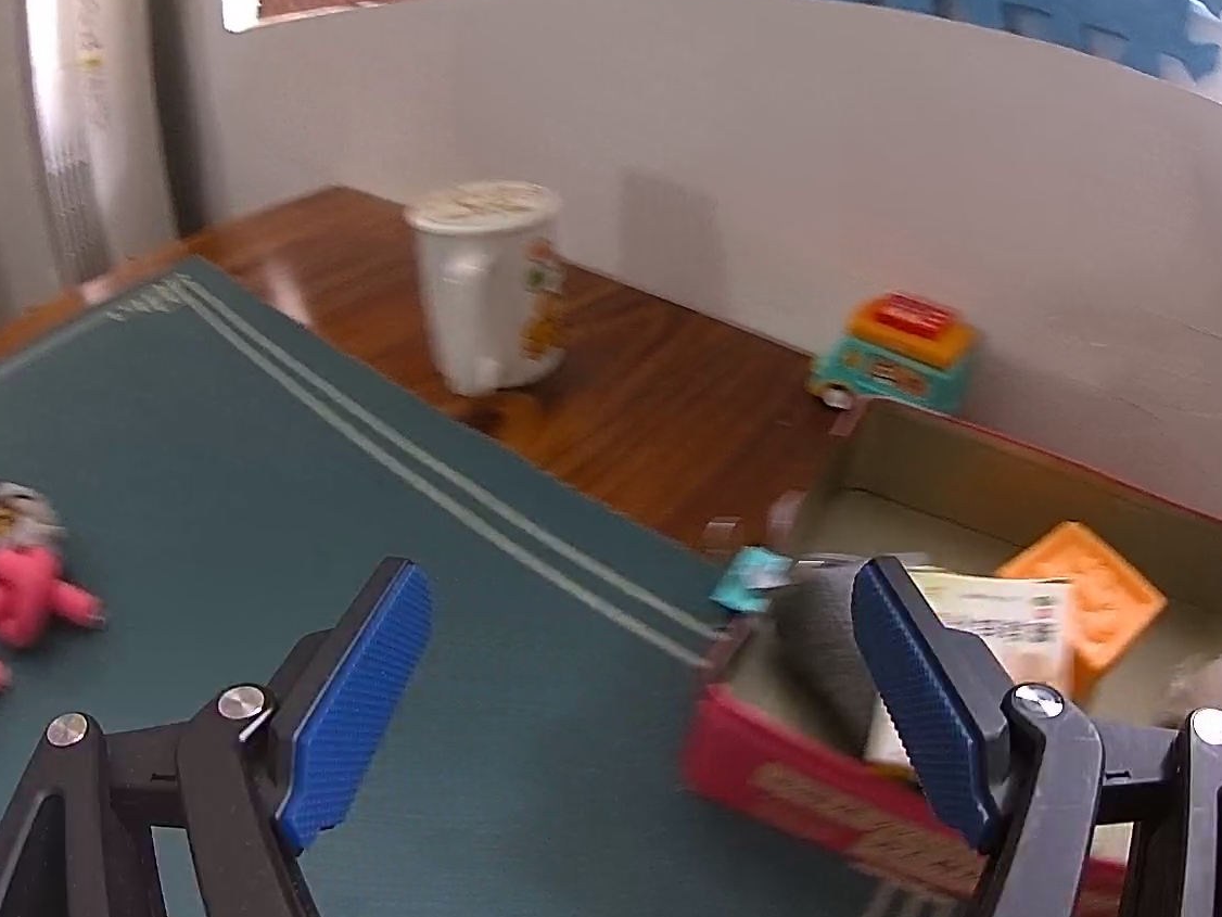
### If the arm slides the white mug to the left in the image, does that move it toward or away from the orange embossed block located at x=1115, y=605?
away from

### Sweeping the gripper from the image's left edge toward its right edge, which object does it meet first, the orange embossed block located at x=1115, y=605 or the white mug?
the white mug

